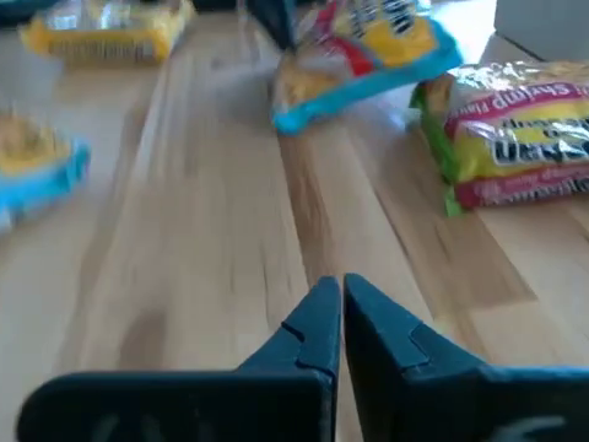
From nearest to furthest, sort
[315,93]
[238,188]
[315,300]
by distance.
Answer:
1. [315,300]
2. [238,188]
3. [315,93]

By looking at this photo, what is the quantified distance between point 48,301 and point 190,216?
7.1 centimetres

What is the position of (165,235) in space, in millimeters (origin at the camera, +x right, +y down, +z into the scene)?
(-62, 7, 193)

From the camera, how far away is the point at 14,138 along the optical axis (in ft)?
0.691

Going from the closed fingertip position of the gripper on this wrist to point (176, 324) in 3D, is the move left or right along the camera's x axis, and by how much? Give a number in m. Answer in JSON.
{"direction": "left", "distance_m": 0.059}

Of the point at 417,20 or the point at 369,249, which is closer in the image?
the point at 369,249

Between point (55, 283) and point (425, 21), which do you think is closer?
point (55, 283)

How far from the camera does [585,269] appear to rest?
0.530ft

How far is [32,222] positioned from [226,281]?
0.376 feet

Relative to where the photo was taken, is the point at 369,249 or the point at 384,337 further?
the point at 369,249

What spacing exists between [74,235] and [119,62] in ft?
0.755

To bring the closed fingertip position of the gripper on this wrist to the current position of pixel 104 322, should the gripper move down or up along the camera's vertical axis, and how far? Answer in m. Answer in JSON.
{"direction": "down", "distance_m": 0.021}

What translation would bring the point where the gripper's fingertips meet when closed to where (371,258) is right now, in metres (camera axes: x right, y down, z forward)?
(0.020, -0.003, 0.066)

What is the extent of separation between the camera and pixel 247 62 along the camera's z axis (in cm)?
35.1

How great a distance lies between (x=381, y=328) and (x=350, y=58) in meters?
0.206

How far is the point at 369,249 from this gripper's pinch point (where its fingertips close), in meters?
0.073

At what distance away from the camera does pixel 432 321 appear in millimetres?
149

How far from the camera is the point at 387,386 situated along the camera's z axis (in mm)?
63

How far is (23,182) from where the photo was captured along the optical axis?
0.191 m

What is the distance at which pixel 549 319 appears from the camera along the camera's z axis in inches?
5.75

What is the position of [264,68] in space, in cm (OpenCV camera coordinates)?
(-2.5, -13.0, 33.9)

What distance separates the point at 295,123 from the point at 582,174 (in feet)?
0.509

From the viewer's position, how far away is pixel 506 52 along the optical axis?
335mm

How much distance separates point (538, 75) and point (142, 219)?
0.753ft

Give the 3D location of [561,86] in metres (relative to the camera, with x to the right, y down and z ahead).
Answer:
(0.143, -0.072, 0.208)

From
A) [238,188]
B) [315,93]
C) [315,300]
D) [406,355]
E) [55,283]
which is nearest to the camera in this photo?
[406,355]

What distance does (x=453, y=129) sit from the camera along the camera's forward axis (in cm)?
20.0
